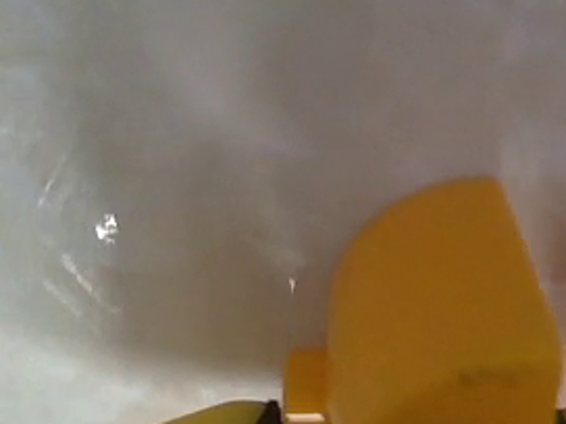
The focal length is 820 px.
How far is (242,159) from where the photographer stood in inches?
3.63

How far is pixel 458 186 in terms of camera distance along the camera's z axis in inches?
3.57

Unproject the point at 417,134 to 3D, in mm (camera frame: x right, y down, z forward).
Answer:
(15, -9, 89)

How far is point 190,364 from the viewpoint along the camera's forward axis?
4.17 inches

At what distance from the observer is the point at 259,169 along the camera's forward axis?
0.093 metres

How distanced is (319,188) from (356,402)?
1.10 inches

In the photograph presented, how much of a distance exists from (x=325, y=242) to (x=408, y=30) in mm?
27

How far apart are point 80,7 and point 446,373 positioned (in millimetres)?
51

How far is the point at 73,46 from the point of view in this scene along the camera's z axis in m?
0.087

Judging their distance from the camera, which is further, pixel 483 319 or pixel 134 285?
pixel 134 285

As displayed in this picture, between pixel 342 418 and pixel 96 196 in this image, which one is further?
pixel 96 196

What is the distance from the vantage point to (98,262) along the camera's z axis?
0.100m

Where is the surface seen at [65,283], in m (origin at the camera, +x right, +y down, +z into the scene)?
(-0.025, 0.008, 0.101)

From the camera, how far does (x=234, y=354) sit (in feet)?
0.344

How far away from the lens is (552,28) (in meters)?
0.083

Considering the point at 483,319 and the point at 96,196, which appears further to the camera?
the point at 96,196

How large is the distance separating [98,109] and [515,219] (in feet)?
0.157
